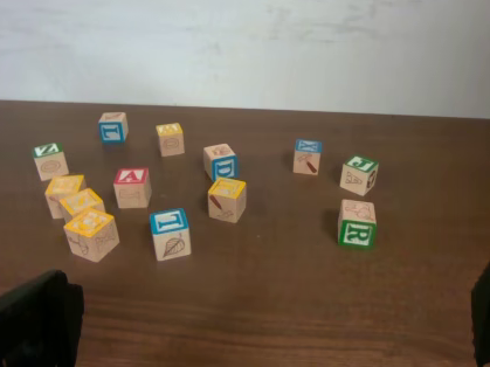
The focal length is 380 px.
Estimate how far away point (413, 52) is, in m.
0.56
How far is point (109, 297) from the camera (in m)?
0.30
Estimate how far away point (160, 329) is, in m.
0.27
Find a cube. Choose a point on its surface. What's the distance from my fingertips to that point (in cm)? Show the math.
Where the fingertips would meet: at (256, 294), depth: about 9.5 cm
Cube: at (90, 230), depth: about 31.8 cm
Ahead = object depth - fingertip depth = 31.8 - 9.5 = 22.3 cm
Right of the fingertips: about -14.0 cm
Down from the fingertips: about 2.9 cm
Straight-line distance = sqrt(ahead^2 + right^2 + down^2) = sqrt(22.3^2 + (-14.0)^2 + 2.9^2) = 26.5 cm
